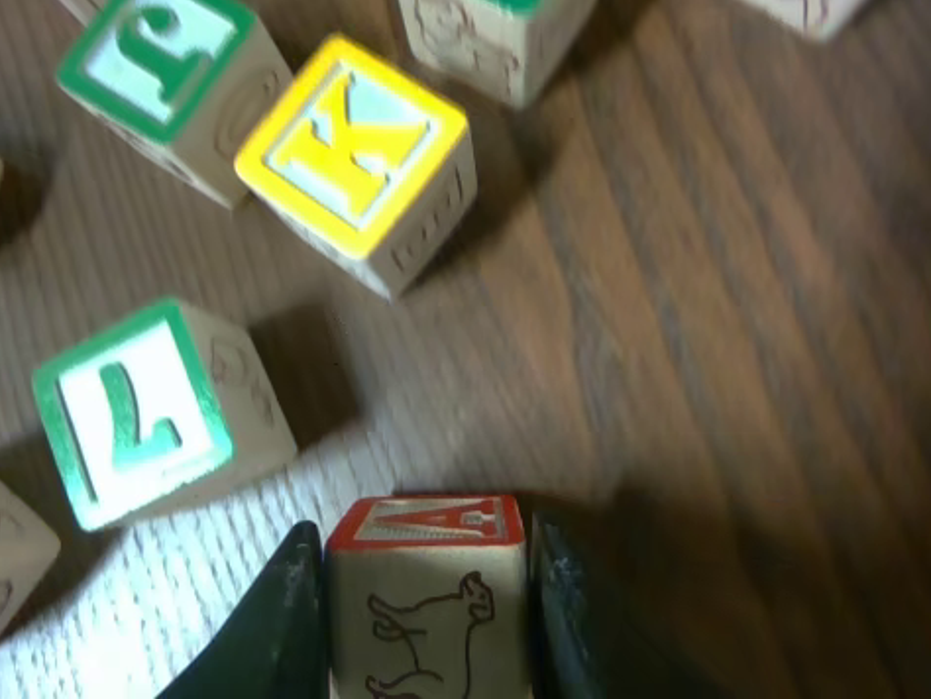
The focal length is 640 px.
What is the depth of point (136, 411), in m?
0.104
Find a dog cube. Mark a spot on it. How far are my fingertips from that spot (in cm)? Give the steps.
Where the fingertips would meet: pixel (411, 576), depth ≈ 9.5 cm
Dog cube: pixel (425, 552), depth ≈ 8.7 cm
Forward = object depth - fingertip depth = 8.7 - 9.5 = -0.8 cm
Right of the fingertips ≈ 0.2 cm
Down from the fingertips ≈ -0.6 cm
Distance = sqrt(forward^2 + right^2 + down^2) = sqrt((-0.8)^2 + 0.2^2 + (-0.6)^2) = 1.0 cm
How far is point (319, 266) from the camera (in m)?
0.136
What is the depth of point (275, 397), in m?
0.131
